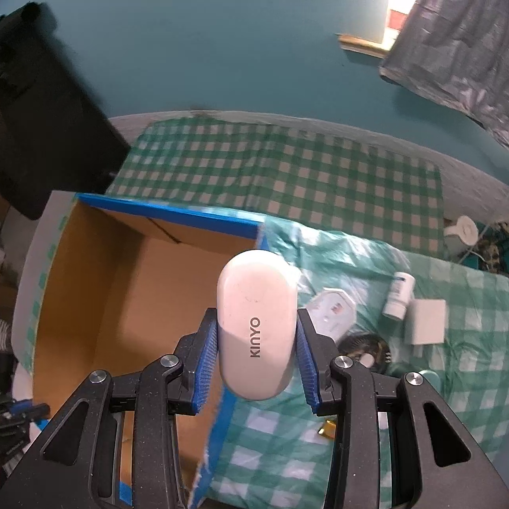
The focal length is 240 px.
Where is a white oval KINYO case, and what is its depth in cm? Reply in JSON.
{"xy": [257, 290], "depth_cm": 10.3}
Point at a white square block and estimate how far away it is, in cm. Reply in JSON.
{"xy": [425, 319], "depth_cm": 21.1}
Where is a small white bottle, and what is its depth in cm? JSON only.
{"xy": [401, 290], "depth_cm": 22.6}
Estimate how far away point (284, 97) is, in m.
0.63
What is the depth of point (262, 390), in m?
0.10
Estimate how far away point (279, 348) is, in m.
0.10
